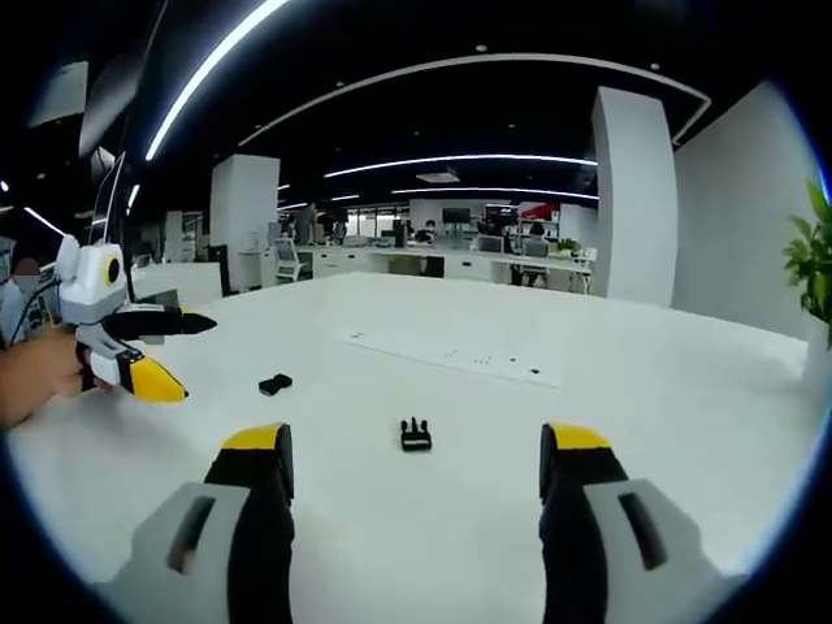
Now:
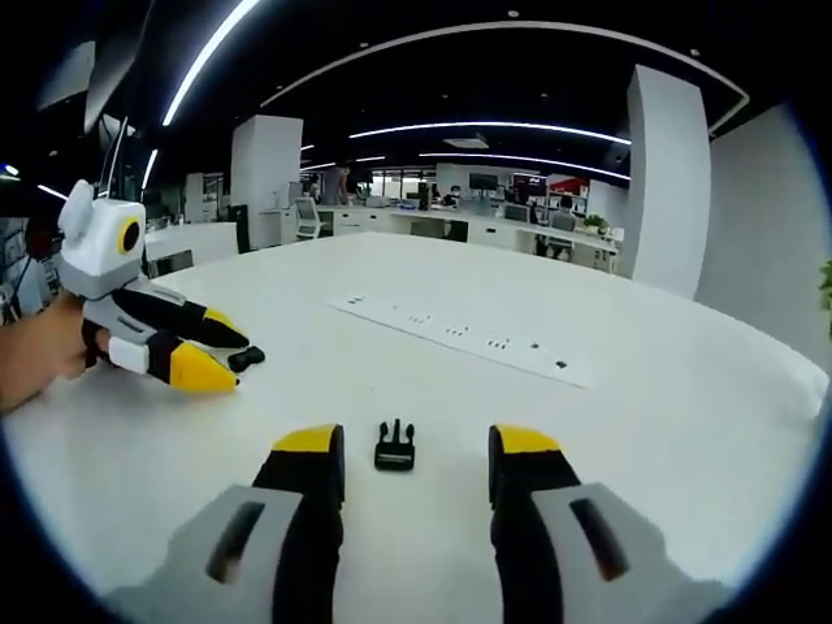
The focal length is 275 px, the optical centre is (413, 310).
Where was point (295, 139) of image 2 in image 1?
[272, 179]
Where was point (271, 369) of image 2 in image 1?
[295, 392]
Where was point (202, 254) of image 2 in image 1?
[186, 294]
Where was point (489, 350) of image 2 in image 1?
[475, 366]
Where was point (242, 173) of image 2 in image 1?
[221, 212]
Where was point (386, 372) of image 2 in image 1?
[394, 387]
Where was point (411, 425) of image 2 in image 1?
[424, 421]
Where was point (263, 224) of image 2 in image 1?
[242, 265]
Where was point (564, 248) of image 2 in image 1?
[539, 275]
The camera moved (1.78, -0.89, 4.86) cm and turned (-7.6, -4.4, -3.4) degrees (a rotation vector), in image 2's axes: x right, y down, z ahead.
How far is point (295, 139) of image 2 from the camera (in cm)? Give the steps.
Match in image 1: (272, 179)
Lens distortion: too large to triangulate
Depth by eye ≈ 385.6 cm
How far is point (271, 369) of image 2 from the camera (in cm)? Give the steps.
Match in image 1: (295, 392)
Lens distortion: too large to triangulate
Depth by eye ≈ 18.1 cm
